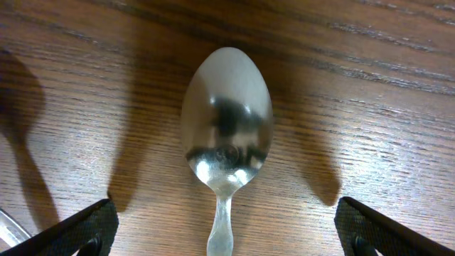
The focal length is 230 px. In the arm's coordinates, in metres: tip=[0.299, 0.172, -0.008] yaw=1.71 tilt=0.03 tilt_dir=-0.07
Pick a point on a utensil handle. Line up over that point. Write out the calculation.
Utensil handle: at (220, 244)
Going straight down, the gripper lands at: (226, 210)
Offset right in the image ≈ -0.001 m
Offset up in the image ≈ -0.008 m
Image right, in the arm's axes = (cos(yaw), sin(yaw)) = (cos(1.71), sin(1.71)) = (-0.139, 0.990)
Image up, in the arm's axes = (-sin(yaw), cos(yaw)) = (-0.990, -0.139)
Move = offset right × image right + offset up × image up = -0.001 × (-0.139, 0.990) + (-0.008) × (-0.990, -0.139) = (0.008, 0.000) m
Goal = tip + move = (0.299, 0.172) + (0.008, 0.000) = (0.307, 0.172) m
Distance to move = √(0.008² + 0.000²) = 0.008 m
Lined up to begin with (within 0.02 m)? 0.008 < 0.02, so yes
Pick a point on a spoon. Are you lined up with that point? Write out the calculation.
Spoon: at (226, 109)
Going straight down, the gripper lands at: (226, 210)
Offset right in the image ≈ 0.000 m
Offset up in the image ≈ 0.049 m
Image right, in the arm's axes = (cos(yaw), sin(yaw)) = (cos(1.71), sin(1.71)) = (-0.139, 0.990)
Image up, in the arm's axes = (-sin(yaw), cos(yaw)) = (-0.990, -0.139)
Move = offset right × image right + offset up × image up = 0.000 × (-0.139, 0.990) + 0.049 × (-0.990, -0.139) = (-0.049, -0.007) m
Goal = tip + move = (0.299, 0.172) + (-0.049, -0.007) = (0.250, 0.165) m
Distance to move = √((-0.049)² + (-0.007)²) = 0.049 m
Lined up (within 0.02 m)? 0.049 ≥ 0.02, so no
